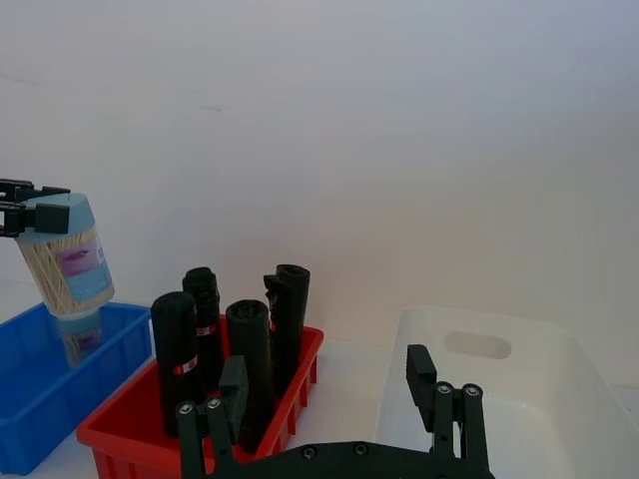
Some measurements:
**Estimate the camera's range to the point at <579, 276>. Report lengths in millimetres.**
509 mm

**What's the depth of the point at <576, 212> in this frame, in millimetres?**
486 mm

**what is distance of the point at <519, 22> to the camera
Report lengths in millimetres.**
440 mm

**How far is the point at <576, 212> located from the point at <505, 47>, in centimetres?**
21.8 cm

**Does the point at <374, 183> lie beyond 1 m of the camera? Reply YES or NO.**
NO

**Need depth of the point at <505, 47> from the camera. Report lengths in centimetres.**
45.2 cm

